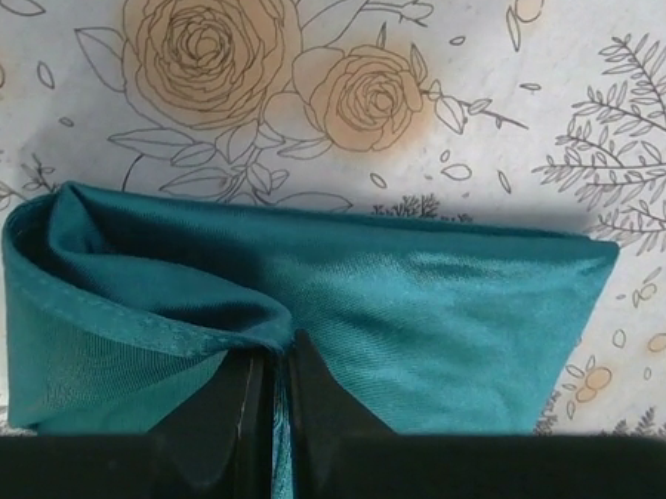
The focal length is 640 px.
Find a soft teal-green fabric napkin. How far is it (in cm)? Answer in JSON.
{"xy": [443, 307], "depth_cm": 17.7}
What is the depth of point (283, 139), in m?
0.157
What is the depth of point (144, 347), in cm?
13.5
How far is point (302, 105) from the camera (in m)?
0.154
